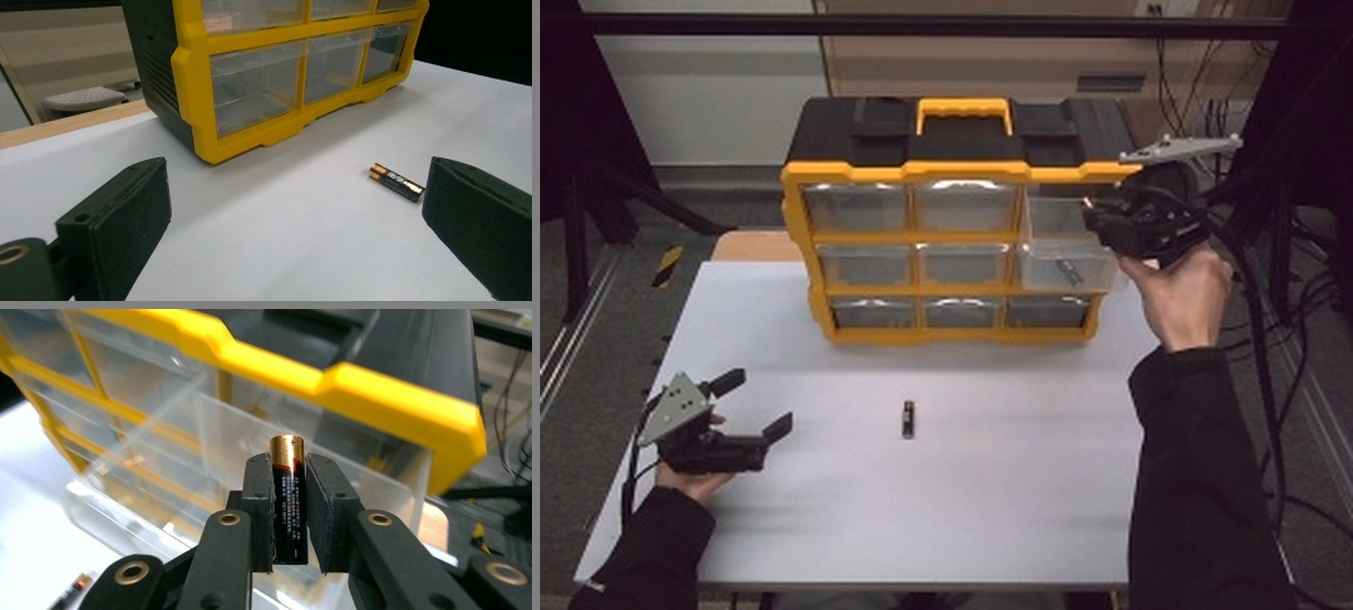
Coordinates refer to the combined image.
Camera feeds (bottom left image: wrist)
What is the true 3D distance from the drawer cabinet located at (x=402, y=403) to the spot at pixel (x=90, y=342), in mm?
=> 210 mm.
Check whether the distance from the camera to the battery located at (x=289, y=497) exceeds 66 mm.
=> Yes.
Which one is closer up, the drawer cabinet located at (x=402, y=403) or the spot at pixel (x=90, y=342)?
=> The drawer cabinet located at (x=402, y=403).
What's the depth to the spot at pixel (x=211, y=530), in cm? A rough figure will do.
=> 7 cm.
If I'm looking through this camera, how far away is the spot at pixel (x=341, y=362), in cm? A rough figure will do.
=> 13 cm.
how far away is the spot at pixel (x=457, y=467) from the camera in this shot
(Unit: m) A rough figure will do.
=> 0.12 m.
